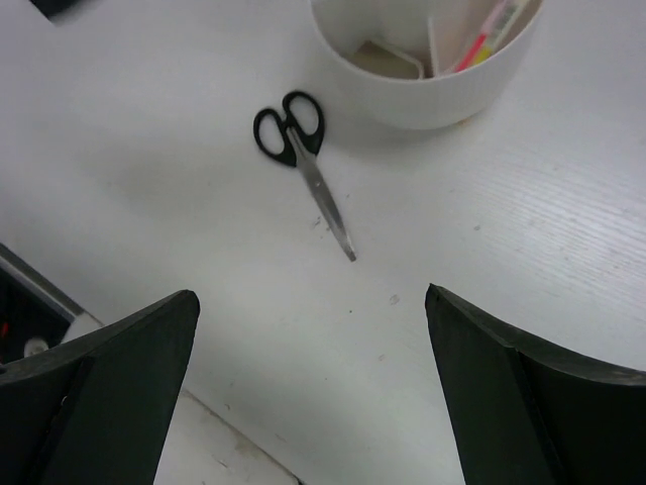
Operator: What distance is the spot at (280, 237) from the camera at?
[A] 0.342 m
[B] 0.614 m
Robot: A
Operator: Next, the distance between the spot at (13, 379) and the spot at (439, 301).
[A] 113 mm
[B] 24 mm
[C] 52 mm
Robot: A
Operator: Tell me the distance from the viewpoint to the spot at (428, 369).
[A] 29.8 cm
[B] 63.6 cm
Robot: A
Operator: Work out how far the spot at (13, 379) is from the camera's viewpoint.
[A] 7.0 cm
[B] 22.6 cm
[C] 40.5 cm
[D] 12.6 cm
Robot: A
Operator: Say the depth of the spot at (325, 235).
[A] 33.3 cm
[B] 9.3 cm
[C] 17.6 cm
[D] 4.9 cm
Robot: A
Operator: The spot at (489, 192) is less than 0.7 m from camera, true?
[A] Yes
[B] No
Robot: A
